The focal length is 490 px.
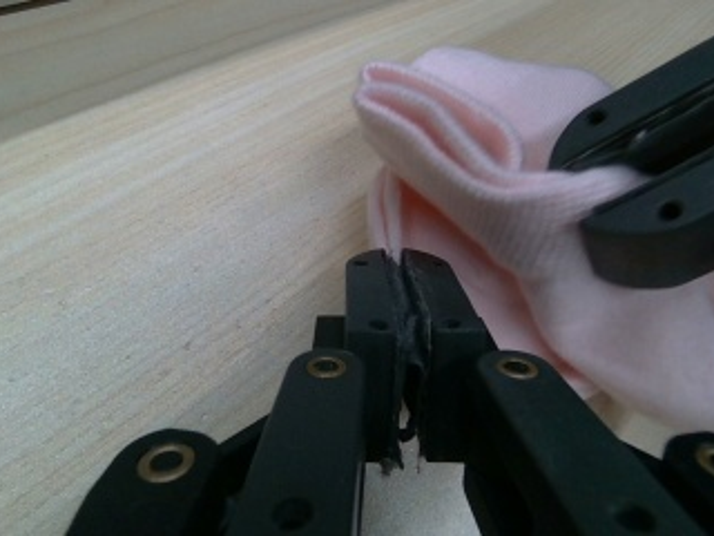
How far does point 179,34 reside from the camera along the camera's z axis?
0.15 m

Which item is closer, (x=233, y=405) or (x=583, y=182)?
(x=583, y=182)

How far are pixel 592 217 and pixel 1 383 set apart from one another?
0.11 m

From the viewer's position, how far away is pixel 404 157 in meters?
0.09

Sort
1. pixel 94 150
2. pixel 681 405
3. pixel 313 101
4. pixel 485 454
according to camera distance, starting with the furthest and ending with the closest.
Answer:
1. pixel 313 101
2. pixel 94 150
3. pixel 681 405
4. pixel 485 454

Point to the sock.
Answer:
(503, 123)

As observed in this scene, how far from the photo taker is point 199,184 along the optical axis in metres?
0.12

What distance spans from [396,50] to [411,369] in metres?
0.14

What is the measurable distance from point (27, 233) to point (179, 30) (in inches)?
3.23

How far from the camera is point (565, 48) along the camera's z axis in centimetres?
20.8

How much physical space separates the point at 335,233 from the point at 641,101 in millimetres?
72

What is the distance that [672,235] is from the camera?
65 mm

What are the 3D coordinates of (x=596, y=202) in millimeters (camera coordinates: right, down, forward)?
(37, -10, 75)

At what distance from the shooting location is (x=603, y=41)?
22.0 cm

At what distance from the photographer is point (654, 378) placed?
8.9 centimetres

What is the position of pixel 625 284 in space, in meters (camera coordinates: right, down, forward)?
(0.041, 0.003, 0.075)

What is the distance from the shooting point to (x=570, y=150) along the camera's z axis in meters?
0.09
